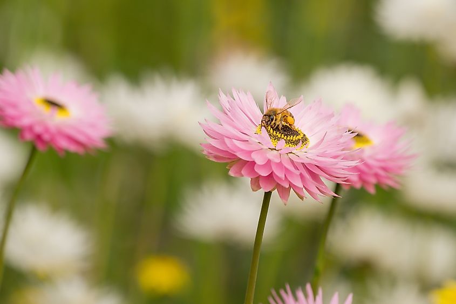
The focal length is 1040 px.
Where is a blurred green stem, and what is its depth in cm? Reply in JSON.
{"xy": [322, 241], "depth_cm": 29.9}
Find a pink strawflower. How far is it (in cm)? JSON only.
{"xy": [278, 146], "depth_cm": 27.6}
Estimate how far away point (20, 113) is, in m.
0.333
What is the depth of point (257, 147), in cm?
27.6
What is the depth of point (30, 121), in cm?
33.1
